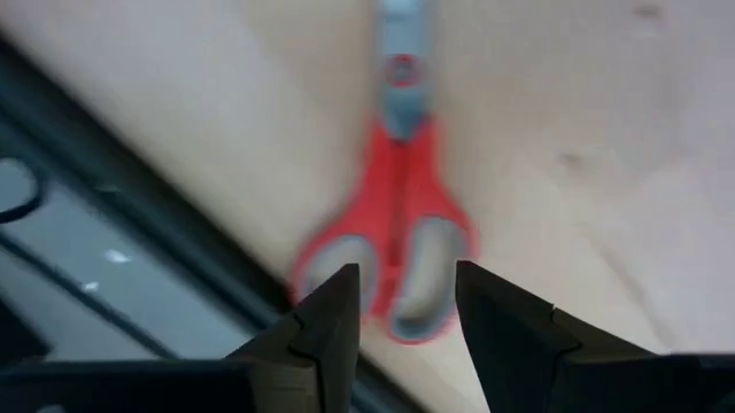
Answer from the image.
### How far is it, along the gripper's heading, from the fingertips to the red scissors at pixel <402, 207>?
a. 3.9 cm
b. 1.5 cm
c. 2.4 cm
a

